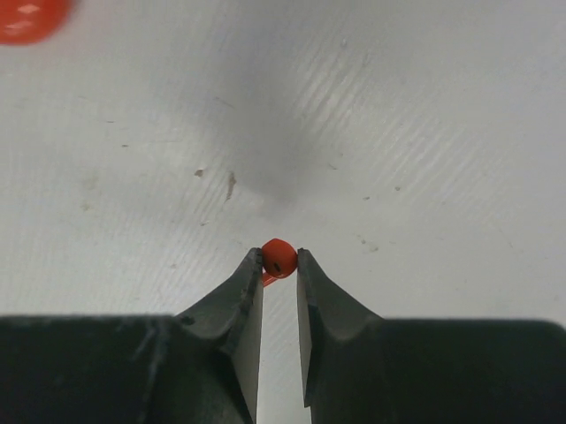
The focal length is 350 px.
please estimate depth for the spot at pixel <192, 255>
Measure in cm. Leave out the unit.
19.3
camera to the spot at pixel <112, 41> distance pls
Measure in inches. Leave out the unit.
5.3
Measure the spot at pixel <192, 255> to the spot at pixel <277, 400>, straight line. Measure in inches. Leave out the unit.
6.2
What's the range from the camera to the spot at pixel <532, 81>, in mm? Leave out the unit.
155
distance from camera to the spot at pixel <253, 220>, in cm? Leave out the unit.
18.4
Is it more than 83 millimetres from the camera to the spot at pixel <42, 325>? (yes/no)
no
